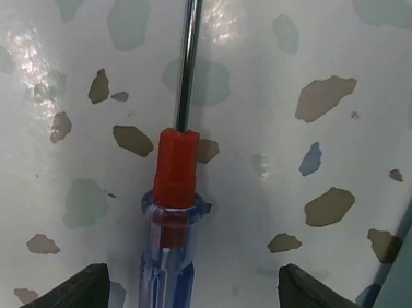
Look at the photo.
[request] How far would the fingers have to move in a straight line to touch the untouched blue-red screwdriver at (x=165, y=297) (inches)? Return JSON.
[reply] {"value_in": 0.5}
